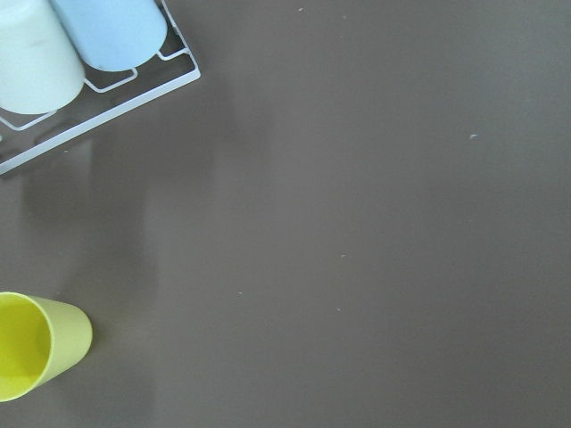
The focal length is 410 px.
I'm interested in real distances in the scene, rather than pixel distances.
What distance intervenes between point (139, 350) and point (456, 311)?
285 mm

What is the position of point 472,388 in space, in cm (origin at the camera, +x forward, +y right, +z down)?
(35.9, 16.2, 14.9)

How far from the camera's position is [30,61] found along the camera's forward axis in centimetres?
29.2

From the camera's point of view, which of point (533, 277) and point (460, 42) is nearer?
point (533, 277)

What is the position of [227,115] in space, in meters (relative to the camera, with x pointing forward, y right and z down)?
(0.412, -0.058, -0.100)

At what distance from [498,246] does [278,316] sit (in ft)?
0.70

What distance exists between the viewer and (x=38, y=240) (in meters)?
0.39

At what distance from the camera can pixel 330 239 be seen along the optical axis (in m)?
0.39

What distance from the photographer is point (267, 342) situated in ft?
1.21

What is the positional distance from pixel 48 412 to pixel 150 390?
91 mm

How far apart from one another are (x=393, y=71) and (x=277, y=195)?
0.572ft

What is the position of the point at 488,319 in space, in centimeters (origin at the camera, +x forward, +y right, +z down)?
(37.1, 18.1, 9.2)

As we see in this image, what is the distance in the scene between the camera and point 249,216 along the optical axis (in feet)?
1.28

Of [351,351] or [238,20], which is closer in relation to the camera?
[351,351]

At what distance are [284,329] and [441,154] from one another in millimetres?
223

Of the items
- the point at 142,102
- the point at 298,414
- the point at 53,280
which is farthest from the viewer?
the point at 142,102

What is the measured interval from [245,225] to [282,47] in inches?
7.41

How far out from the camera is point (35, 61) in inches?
11.54

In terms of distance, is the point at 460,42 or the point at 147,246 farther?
the point at 460,42

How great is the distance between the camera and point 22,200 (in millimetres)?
397

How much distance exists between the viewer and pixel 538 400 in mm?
357

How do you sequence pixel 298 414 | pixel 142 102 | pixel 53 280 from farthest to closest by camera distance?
pixel 142 102
pixel 53 280
pixel 298 414

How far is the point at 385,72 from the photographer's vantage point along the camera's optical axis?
41.9 cm
